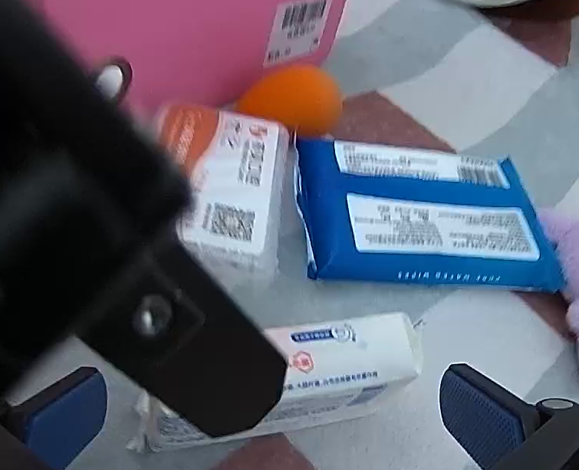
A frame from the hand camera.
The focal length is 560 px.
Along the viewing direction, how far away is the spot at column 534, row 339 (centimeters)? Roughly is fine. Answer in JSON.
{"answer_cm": 24}
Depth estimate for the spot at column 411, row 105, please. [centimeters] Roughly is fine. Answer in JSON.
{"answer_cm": 36}
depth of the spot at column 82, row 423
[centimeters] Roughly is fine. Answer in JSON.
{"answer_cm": 11}
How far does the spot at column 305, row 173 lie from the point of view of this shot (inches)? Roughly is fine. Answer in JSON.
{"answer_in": 10}
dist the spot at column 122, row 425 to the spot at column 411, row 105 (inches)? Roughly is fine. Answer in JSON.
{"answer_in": 11}
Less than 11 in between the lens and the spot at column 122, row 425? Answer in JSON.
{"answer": true}
